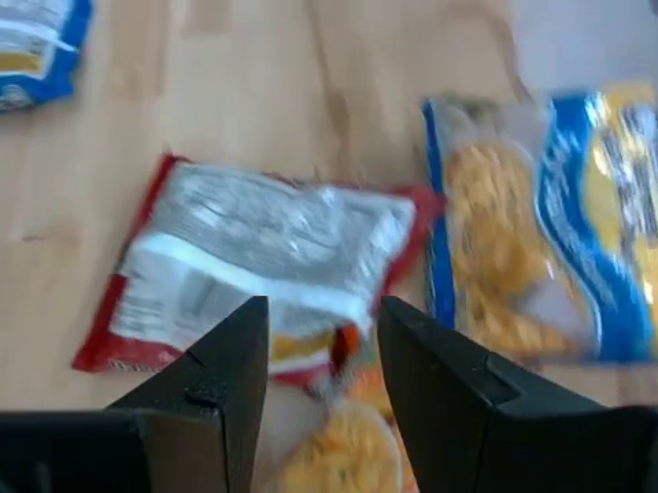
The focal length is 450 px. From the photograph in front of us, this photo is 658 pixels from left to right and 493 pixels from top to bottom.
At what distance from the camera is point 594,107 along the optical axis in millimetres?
211

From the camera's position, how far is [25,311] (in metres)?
0.213

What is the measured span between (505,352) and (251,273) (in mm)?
108

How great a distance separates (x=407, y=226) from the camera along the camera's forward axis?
7.91 inches

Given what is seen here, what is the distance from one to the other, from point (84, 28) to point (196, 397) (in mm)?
324

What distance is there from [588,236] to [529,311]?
0.041m

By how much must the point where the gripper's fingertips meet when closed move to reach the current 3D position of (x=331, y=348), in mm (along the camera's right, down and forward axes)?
(0, 21, 60)

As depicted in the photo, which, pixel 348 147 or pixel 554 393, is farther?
pixel 348 147

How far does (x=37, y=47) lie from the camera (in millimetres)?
259

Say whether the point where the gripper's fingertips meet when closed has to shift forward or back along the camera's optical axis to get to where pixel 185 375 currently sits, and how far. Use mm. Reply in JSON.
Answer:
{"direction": "back", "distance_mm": 44}

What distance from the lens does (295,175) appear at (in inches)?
9.55

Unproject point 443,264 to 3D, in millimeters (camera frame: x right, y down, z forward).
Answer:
(51, 8, 207)

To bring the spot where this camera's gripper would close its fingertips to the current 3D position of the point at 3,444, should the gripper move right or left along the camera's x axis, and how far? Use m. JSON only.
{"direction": "left", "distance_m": 0.026}

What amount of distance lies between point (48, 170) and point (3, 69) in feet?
0.220

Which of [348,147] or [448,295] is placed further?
[348,147]

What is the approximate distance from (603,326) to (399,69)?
17.7cm

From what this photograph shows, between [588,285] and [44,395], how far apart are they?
0.241 meters

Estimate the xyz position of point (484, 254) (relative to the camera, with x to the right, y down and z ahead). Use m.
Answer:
(0.068, 0.003, 0.203)

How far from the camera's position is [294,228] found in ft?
0.640

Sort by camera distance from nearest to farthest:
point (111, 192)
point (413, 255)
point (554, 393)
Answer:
point (554, 393) < point (413, 255) < point (111, 192)

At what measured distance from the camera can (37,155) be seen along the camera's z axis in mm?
252

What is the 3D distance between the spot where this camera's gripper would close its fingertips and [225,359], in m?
0.042

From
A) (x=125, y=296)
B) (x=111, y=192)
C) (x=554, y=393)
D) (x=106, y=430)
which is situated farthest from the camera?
(x=111, y=192)

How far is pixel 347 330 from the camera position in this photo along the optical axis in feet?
0.574

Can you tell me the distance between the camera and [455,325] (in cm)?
19.5

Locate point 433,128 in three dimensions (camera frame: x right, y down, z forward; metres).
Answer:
(0.050, -0.057, 0.219)
